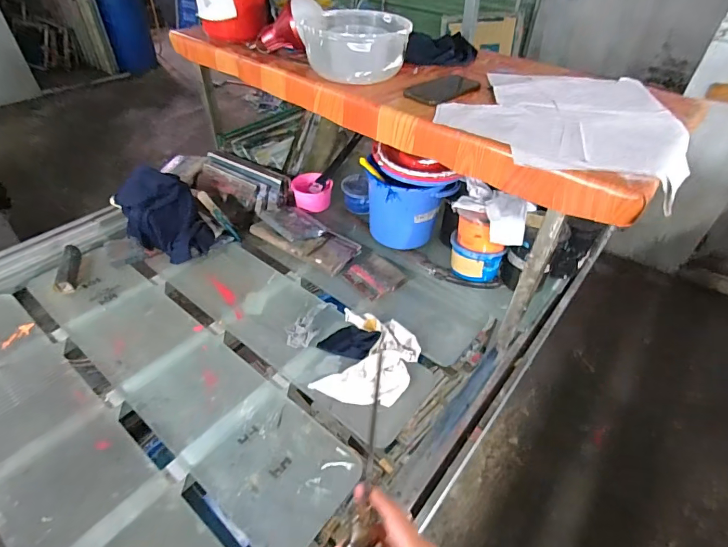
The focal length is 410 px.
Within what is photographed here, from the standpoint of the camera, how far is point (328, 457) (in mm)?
705

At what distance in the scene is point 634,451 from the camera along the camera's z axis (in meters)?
1.64

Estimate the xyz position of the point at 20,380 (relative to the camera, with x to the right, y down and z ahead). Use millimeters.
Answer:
(-673, 209, 800)

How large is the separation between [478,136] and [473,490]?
4.327 ft

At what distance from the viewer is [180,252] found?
40.76 inches

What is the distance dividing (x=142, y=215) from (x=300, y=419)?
681 mm

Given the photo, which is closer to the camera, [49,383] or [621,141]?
[621,141]

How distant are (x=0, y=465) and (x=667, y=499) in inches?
77.77

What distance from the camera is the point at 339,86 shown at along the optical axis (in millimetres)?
854

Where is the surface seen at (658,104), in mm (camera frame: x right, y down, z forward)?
(580, -334, 805)

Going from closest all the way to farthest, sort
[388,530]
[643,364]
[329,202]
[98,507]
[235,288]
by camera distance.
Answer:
[388,530]
[98,507]
[235,288]
[329,202]
[643,364]

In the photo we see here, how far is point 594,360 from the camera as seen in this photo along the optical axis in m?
1.91

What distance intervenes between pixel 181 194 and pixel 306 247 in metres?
0.37

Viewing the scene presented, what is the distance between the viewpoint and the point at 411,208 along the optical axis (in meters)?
0.95

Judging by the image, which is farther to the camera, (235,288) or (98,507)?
(235,288)

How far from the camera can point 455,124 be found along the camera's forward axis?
71.5 cm

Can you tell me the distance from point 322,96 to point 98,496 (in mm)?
830

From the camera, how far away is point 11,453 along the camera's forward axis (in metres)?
0.70

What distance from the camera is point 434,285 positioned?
97.4 centimetres

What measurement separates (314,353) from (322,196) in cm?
50.7

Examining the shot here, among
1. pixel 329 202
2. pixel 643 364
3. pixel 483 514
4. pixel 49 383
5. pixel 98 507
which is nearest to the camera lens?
pixel 98 507

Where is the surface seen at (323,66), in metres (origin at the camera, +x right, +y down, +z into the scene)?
(-0.084, -0.426, 0.845)

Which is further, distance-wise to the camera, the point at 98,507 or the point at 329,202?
the point at 329,202
